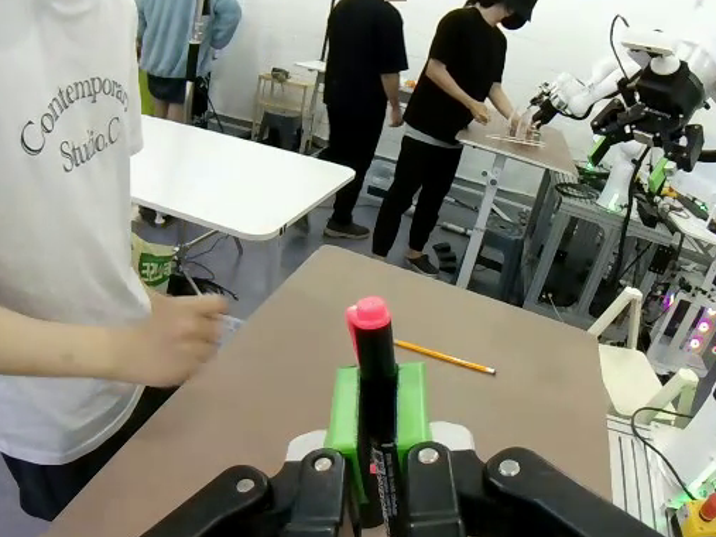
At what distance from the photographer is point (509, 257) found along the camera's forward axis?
106.63 inches

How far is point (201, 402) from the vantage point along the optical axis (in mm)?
635

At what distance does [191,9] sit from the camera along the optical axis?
2.376 metres

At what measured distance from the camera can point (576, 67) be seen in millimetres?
3592

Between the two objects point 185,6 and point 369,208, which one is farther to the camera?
point 369,208

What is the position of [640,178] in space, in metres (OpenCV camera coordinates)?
(1.617, -0.513, 2.598)

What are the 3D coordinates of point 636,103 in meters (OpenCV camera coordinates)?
(0.369, -0.219, 0.587)

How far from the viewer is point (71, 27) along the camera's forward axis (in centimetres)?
42.0

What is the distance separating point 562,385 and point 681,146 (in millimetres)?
446

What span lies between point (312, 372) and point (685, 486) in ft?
2.348

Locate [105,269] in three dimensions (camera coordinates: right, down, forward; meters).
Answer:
(-0.309, 0.002, 0.574)

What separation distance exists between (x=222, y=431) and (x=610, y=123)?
633mm

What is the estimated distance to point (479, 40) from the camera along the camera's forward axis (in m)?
2.221

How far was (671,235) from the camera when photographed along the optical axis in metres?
2.174

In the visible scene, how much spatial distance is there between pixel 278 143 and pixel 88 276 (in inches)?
148.29

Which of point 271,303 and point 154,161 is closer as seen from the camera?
point 271,303

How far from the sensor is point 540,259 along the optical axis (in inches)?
98.68

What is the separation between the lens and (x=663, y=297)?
97.31 inches

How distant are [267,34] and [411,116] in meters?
2.631

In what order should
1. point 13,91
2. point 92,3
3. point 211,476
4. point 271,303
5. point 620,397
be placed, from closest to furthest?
point 13,91
point 92,3
point 211,476
point 271,303
point 620,397

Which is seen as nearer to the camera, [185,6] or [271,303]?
[271,303]

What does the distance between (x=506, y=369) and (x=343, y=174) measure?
0.866 metres

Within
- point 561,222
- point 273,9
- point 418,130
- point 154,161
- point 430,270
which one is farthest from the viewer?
point 273,9
